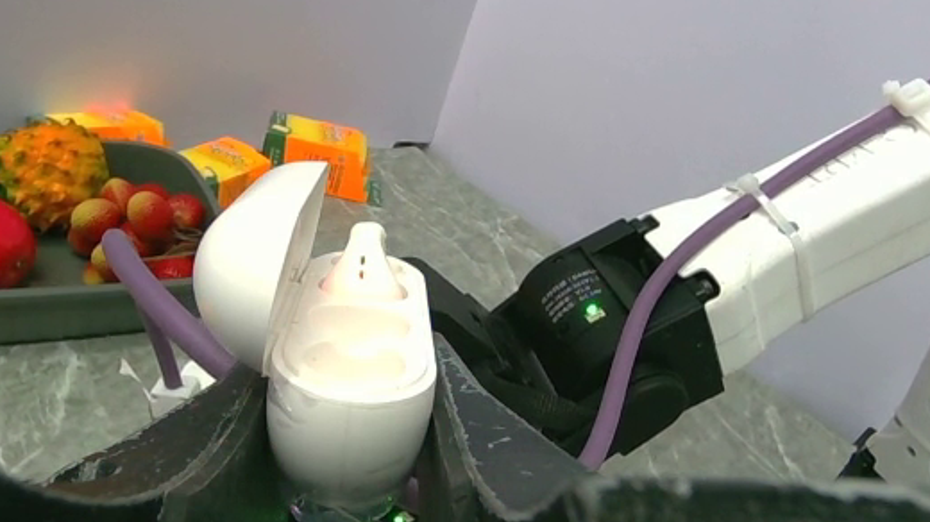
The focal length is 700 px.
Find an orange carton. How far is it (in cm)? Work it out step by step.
Position in the image: (115, 122)
Edges: (51, 114), (162, 128)
Span in the image = √((162 - 51)² + (128 - 114)²) = 112 px
Physical span ≈ 11.8 cm
Depth = focal length · physical span / span in the image = 700 · 11.8 / 112 = 73.8 cm
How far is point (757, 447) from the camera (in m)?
0.684
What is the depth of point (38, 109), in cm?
74.1
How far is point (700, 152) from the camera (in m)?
0.831
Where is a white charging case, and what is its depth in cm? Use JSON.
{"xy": [342, 345], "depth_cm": 10.2}
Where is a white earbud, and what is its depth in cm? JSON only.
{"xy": [362, 274], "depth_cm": 12.4}
